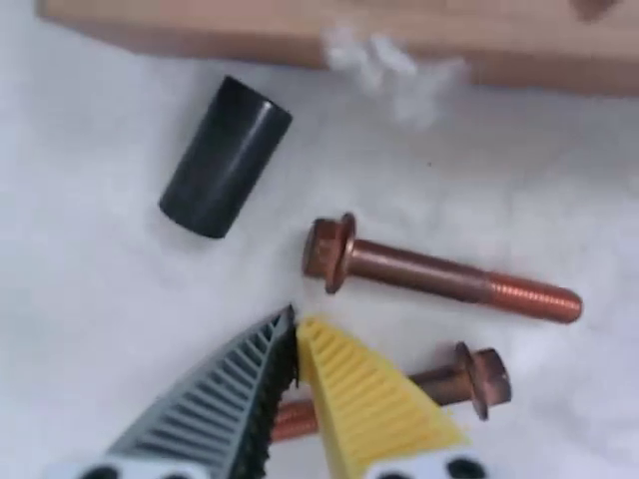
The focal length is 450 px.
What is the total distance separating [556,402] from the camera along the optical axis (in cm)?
13.9

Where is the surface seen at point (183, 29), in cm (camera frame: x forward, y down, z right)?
(7.8, -3.6, -2.4)

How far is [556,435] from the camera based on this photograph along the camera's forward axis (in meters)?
0.142

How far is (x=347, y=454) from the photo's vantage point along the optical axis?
83mm

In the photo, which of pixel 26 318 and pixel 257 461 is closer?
pixel 257 461

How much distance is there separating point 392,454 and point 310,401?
0.054 m

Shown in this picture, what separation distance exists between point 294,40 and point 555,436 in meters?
0.139

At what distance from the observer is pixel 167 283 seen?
12.8cm

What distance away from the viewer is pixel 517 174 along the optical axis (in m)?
0.127

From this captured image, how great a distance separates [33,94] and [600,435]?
19.3cm

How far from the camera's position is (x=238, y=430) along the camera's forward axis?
0.086 meters

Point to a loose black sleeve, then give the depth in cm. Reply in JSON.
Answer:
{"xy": [226, 158], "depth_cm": 10.7}

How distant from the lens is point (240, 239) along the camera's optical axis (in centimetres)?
12.7

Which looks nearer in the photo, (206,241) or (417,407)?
(417,407)

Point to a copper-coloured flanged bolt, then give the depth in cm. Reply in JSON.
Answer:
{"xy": [481, 379], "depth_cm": 12.2}

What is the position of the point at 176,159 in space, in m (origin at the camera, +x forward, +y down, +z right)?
(0.122, -0.022, -0.039)

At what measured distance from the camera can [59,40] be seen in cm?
11.6

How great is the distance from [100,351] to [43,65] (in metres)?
0.079
